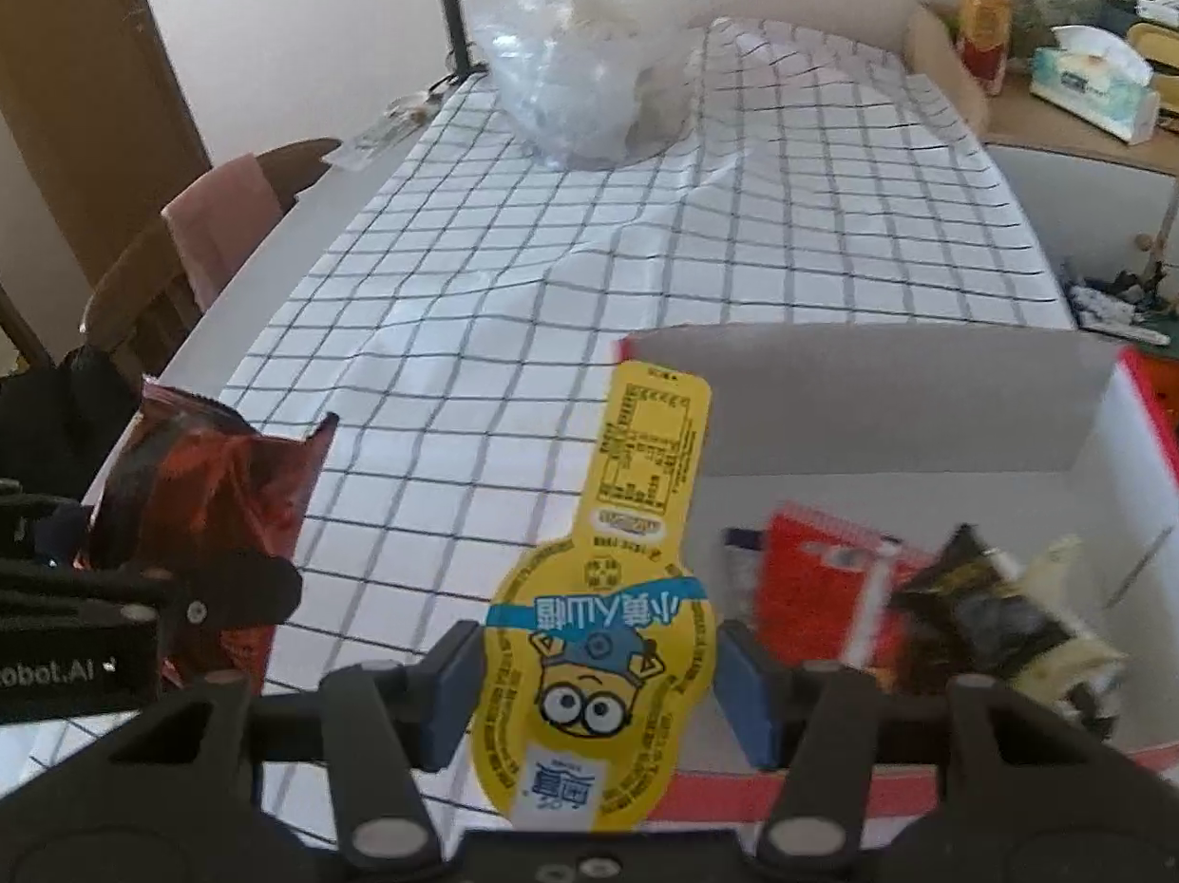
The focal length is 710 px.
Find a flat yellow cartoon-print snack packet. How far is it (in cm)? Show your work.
Position in the image: (607, 621)
Endpoints: (503, 584), (712, 613)
Size in pixels = sqrt((712 - 503)^2 + (613 - 584)^2) = 211 px
Physical size: about 4.4 cm
Distance from the camera = focal length * physical size / size in pixels = 710 * 4.4 / 211 = 14.8 cm
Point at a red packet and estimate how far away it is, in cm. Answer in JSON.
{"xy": [818, 593], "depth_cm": 31.8}
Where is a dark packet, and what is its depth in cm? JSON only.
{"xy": [987, 611], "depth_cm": 26.4}
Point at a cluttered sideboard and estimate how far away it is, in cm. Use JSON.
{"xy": [1077, 184], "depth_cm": 65.2}
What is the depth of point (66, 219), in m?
1.682
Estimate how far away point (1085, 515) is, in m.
0.358
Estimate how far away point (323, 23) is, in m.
0.942
